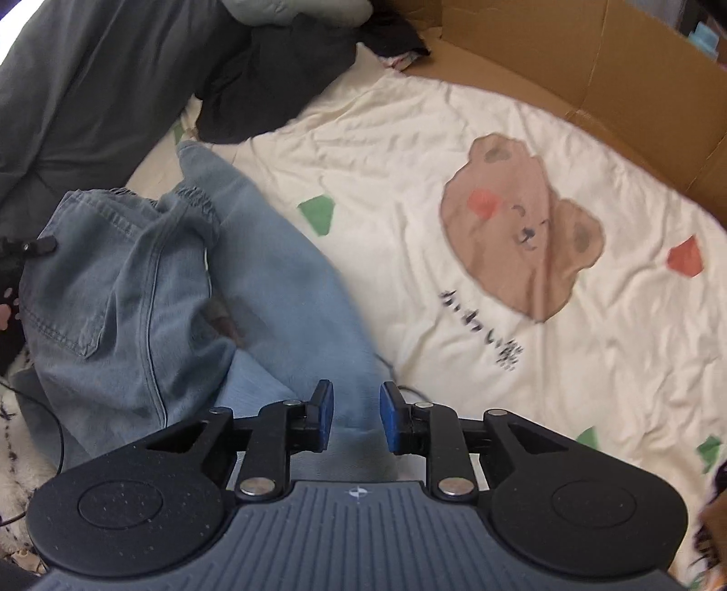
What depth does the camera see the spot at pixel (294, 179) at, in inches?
The estimated depth of the spot at pixel (294, 179) from the camera is 15 inches.
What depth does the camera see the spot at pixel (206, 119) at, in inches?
The estimated depth of the spot at pixel (206, 119) from the camera is 18 inches.
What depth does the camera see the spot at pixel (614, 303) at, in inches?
The estimated depth of the spot at pixel (614, 303) from the camera is 10 inches.
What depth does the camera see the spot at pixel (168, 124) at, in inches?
The estimated depth of the spot at pixel (168, 124) from the camera is 20 inches.
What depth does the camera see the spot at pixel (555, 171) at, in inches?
The estimated depth of the spot at pixel (555, 171) from the camera is 13 inches.
